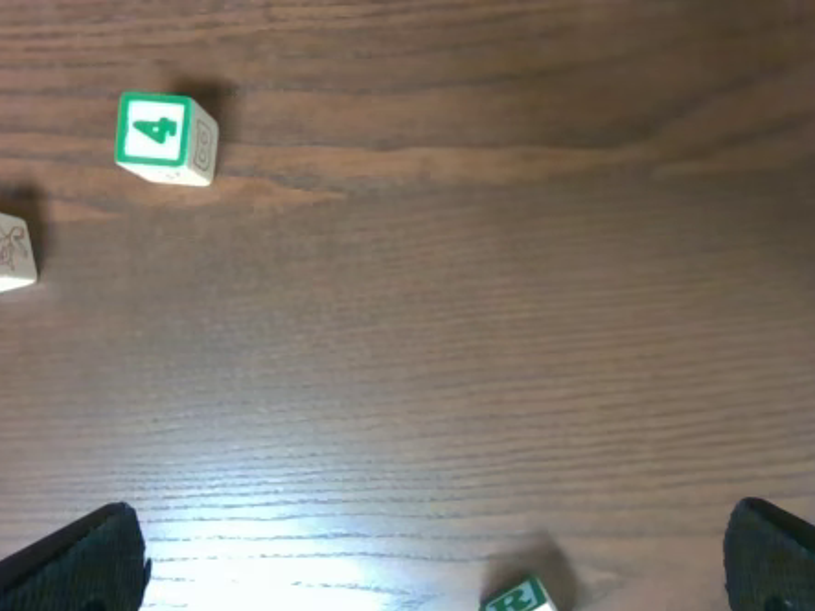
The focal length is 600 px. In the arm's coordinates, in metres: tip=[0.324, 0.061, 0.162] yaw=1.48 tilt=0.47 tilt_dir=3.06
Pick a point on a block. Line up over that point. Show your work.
Block: pixel (166, 131)
Going straight down, the gripper lands at: (429, 424)
Offset right in the picture ≈ -0.105 m
Offset up in the picture ≈ 0.120 m
Picture right, in the arm's axes = (cos(yaw), sin(yaw)) = (cos(1.48), sin(1.48)) = (0.091, 0.996)
Picture up, in the arm's axes = (-sin(yaw), cos(yaw)) = (-0.996, 0.091)
Move = offset right × picture right + offset up × picture up = -0.105 × (0.091, 0.996) + 0.120 × (-0.996, 0.091) = (-0.129, -0.094) m
New position = tip + move = (0.324, 0.061) + (-0.129, -0.094) = (0.195, -0.033) m
Length of the move = √((-0.129)² + (-0.094)²) = 0.160 m
Lined up to begin with (within 0.02 m)? 0.160 ≥ 0.02, so no
